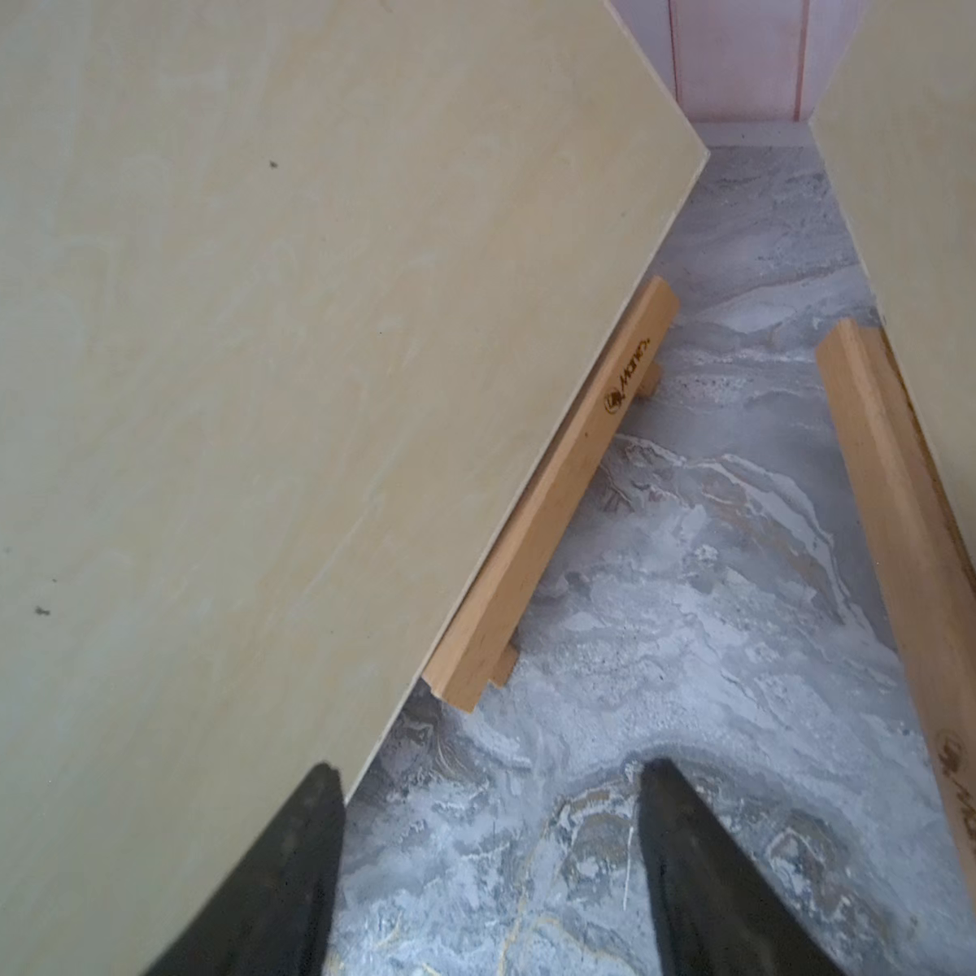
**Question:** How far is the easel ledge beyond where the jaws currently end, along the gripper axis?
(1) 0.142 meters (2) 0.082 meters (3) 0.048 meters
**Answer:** (1) 0.142 meters

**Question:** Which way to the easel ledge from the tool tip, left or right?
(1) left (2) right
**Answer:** (2) right

